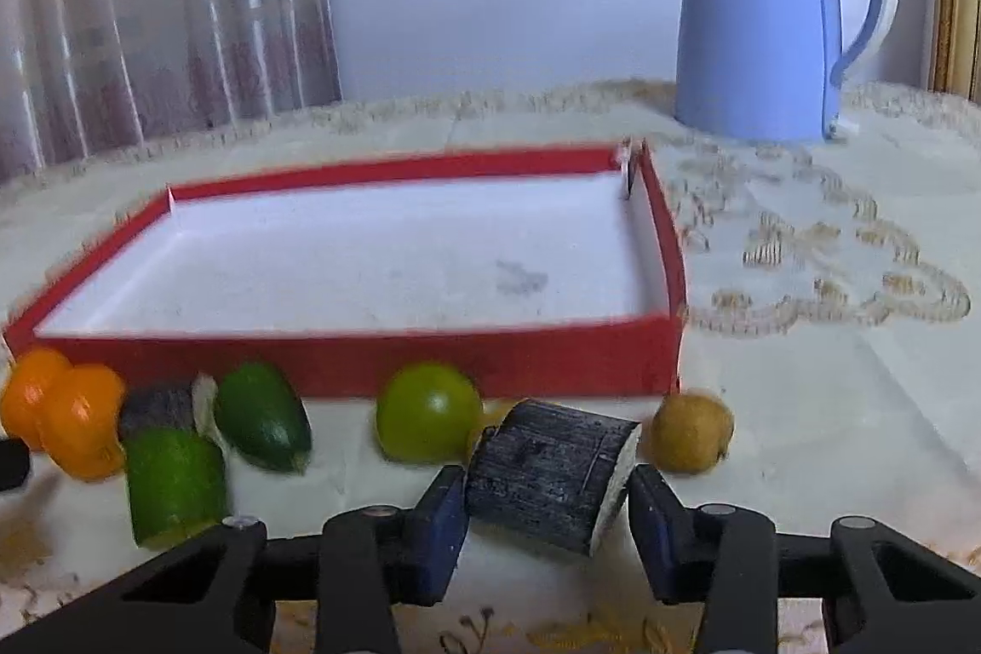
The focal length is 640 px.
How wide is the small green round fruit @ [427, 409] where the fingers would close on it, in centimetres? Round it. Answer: 3cm
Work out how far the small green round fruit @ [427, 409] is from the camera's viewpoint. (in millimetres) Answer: 192mm
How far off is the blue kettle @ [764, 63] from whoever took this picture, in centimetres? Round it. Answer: 47cm
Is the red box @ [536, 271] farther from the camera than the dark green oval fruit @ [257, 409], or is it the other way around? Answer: the red box
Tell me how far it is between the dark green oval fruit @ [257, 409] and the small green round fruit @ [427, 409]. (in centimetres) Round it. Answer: 6cm
